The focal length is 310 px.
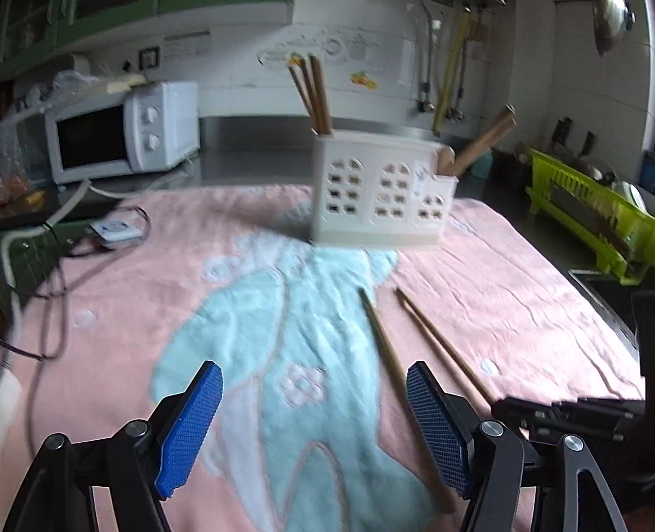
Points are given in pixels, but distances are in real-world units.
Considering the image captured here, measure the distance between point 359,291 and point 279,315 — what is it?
0.304 feet

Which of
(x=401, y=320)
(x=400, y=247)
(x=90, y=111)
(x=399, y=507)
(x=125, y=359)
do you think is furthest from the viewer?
(x=90, y=111)

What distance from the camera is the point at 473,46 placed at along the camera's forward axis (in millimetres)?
895

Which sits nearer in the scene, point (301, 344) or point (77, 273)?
point (301, 344)

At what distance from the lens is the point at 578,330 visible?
0.299 m

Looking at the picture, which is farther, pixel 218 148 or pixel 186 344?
pixel 218 148

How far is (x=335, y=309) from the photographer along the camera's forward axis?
303mm

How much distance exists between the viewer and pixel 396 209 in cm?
39.0

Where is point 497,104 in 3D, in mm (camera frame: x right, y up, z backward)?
(663, 636, -954)

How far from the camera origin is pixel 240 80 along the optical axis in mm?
926

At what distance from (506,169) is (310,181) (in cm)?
77.8

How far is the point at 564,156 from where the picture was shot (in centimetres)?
87.0

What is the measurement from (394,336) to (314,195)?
0.201 metres

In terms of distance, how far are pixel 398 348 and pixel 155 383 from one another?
208 millimetres

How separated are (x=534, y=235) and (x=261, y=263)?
2.030ft

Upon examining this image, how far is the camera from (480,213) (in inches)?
23.53

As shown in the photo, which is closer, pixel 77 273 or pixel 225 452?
pixel 225 452

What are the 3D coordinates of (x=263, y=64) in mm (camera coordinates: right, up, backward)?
(-214, 715, -908)

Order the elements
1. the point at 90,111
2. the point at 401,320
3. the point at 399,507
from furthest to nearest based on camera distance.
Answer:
the point at 90,111
the point at 401,320
the point at 399,507

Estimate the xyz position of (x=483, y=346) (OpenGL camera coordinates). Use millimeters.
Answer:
(156, -77, -273)

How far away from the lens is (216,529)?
12.1 cm

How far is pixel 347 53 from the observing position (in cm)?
92.1

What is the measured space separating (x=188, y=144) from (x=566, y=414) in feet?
3.438
